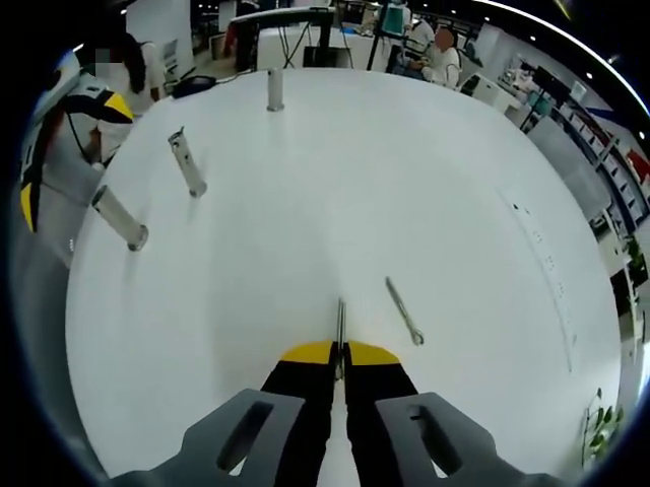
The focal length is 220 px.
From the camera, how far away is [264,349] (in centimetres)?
11.4

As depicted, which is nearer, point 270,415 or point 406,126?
point 270,415

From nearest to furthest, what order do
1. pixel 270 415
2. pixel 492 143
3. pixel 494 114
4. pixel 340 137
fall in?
pixel 270 415, pixel 340 137, pixel 492 143, pixel 494 114

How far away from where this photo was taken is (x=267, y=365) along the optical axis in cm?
11.0

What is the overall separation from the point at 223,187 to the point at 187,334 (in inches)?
5.00

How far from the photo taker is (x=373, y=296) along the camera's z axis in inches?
5.49

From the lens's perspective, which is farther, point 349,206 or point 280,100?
point 280,100

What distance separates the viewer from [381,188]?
0.622 feet

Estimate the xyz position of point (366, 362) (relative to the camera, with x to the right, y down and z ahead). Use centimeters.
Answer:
(1.3, 4.9, 8.2)

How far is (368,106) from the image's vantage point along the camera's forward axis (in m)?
0.282

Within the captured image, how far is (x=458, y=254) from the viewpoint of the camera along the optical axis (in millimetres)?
166

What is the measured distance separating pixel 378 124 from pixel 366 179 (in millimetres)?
123

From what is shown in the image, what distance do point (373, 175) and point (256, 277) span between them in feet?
0.462

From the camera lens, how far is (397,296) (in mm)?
140

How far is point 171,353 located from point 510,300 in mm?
280

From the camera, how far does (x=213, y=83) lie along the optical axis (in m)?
0.301

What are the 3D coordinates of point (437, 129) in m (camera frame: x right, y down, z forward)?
(0.164, -0.192, 0.281)
